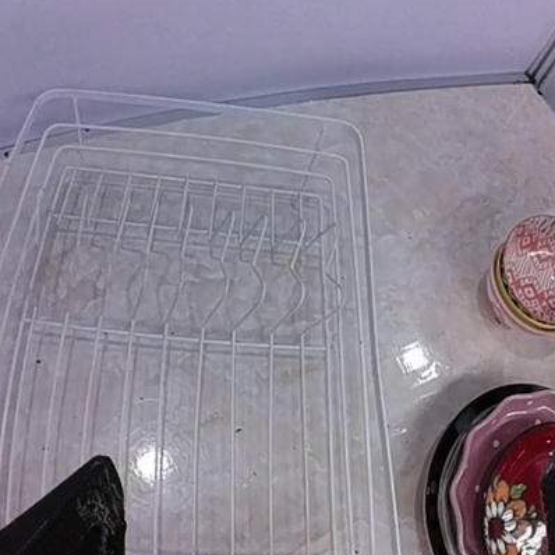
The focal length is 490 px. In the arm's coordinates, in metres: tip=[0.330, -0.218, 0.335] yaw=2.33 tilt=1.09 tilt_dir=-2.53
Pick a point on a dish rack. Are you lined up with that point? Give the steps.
Dish rack: at (166, 315)
Where the gripper would land if it went straight down: (228, 527)
Error right in the image ≈ -0.068 m
Error up in the image ≈ 0.183 m
Image right, in the arm's axes = (cos(yaw), sin(yaw)) = (cos(2.33), sin(2.33)) = (-0.688, 0.725)
Image up, in the arm's axes = (-sin(yaw), cos(yaw)) = (-0.725, -0.688)
Move = error right * image right + error up * image up = -0.068 * (-0.688, 0.725) + 0.183 * (-0.725, -0.688) = (-0.086, -0.175) m
New position = tip + move = (0.330, -0.218) + (-0.086, -0.175) = (0.244, -0.393) m
Length of the move = sqrt((-0.086)^2 + (-0.175)^2) = 0.195 m
Lined up (within 0.02 m)? 0.195 >= 0.02, so no
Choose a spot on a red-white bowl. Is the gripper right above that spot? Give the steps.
Red-white bowl: at (554, 278)
Where the gripper would land if it went straight down: (228, 527)
Error right in the image ≈ 0.299 m
Error up in the image ≈ 0.219 m
Image right, in the arm's axes = (cos(yaw), sin(yaw)) = (cos(2.33), sin(2.33)) = (-0.688, 0.725)
Image up, in the arm's axes = (-sin(yaw), cos(yaw)) = (-0.725, -0.688)
Move = error right * image right + error up * image up = 0.299 * (-0.688, 0.725) + 0.219 * (-0.725, -0.688) = (-0.364, 0.066) m
New position = tip + move = (0.330, -0.218) + (-0.364, 0.066) = (-0.034, -0.152) m
Length of the move = sqrt((-0.364)^2 + 0.066^2) = 0.370 m
Lined up (within 0.02 m)? 0.370 >= 0.02, so no
